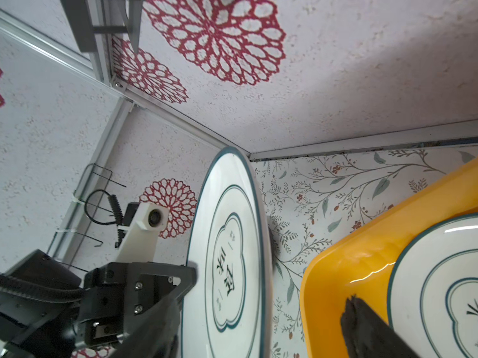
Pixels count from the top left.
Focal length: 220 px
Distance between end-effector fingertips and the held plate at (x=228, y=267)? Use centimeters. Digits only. 9.2
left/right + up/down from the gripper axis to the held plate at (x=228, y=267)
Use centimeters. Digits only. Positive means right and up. [-2.9, -5.0]
